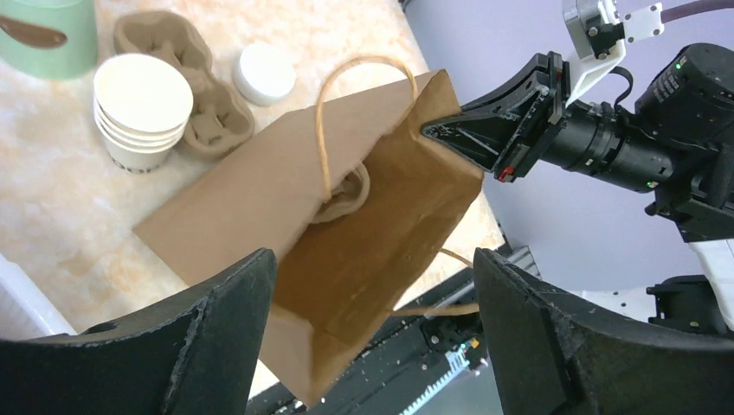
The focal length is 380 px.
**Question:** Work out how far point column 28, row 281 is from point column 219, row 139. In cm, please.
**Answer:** Around 27.0 cm, point to point.

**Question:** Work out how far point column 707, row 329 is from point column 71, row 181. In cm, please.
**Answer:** Around 79.6 cm, point to point.

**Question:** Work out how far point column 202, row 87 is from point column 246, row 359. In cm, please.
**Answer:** Around 49.3 cm, point to point.

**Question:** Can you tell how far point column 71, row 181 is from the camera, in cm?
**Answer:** It's 45.9 cm away.

